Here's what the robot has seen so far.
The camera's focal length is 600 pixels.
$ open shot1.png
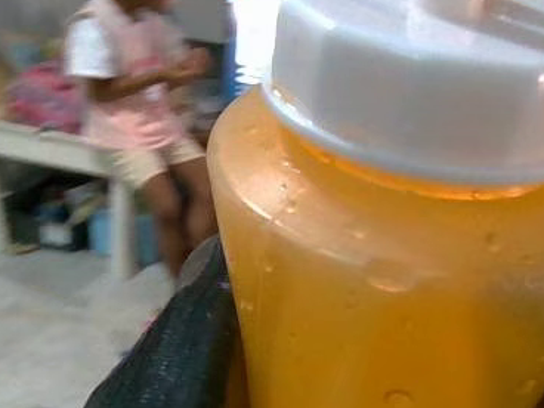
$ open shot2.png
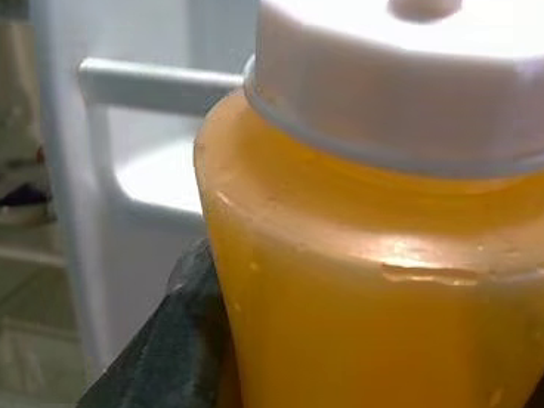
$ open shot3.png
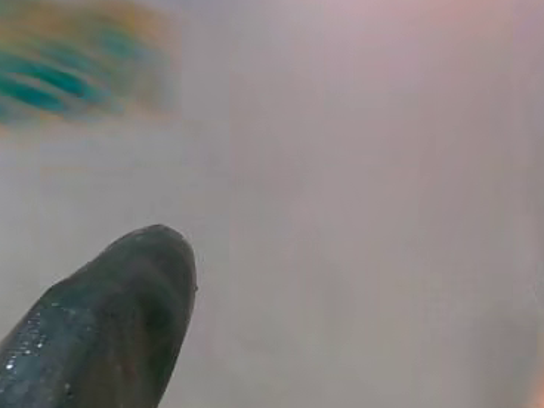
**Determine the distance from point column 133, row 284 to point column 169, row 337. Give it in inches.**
~0.6 inches

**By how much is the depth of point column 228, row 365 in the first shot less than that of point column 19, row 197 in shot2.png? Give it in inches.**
21.4 inches

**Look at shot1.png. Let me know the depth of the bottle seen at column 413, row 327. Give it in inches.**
~2.2 inches

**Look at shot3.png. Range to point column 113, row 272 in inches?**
~3.1 inches

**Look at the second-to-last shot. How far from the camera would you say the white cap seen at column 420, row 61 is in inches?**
~2.1 inches

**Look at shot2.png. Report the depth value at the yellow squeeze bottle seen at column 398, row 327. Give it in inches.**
~2.2 inches

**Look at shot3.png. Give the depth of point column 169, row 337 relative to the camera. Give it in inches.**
~3.6 inches

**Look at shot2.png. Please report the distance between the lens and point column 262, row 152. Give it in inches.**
~2.5 inches

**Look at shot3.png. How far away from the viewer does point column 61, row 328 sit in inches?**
~2.6 inches

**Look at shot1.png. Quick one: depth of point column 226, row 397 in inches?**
~2.4 inches

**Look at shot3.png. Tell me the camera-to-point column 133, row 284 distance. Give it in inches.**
~3.1 inches

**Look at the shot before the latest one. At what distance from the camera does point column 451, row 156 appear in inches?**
~2.1 inches

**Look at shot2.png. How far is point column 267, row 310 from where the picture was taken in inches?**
~2.4 inches

